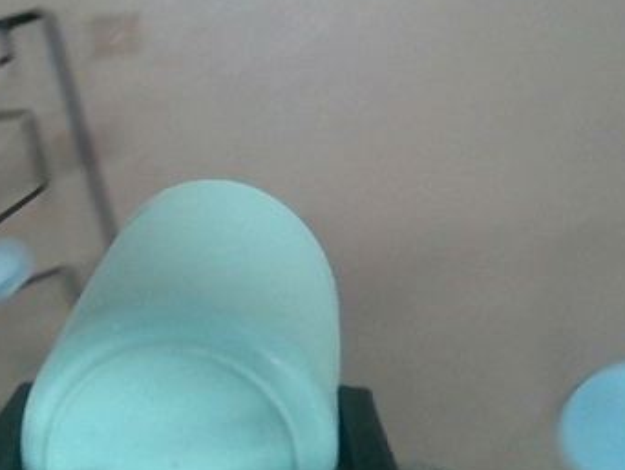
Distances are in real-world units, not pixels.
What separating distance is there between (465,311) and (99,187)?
215 mm

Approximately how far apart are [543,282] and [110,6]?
28.3 cm

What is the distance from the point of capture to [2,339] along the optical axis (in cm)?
40.0

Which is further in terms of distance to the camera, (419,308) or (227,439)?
(419,308)

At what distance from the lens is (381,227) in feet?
1.307

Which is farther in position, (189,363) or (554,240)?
(554,240)

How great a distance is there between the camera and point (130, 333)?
0.381 ft

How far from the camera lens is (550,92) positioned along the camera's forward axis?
1.275ft

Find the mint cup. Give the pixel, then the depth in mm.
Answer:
[187,427], 118 mm

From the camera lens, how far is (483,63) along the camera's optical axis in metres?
0.384

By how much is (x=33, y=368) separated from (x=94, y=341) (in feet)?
1.045

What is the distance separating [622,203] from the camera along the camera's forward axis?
1.315 ft

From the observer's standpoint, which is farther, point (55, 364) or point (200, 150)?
point (200, 150)

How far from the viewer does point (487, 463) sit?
425 mm

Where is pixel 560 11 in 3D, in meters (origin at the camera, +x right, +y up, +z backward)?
(0.132, 0.120, -0.381)

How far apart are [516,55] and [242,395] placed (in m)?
0.318

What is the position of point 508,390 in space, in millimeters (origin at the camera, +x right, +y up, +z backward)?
(109, -86, -418)

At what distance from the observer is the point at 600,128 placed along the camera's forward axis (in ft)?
1.290
